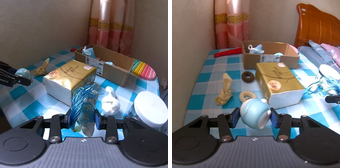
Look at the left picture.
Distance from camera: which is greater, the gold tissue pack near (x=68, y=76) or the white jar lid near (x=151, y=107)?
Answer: the gold tissue pack
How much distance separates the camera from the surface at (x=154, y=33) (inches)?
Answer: 29.3 inches
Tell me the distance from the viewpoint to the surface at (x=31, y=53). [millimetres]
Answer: 387 millimetres
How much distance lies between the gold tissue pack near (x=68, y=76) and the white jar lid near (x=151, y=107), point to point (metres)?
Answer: 0.214 metres
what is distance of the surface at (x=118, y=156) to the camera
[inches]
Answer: 1.4 inches
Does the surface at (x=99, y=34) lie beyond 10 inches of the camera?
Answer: yes
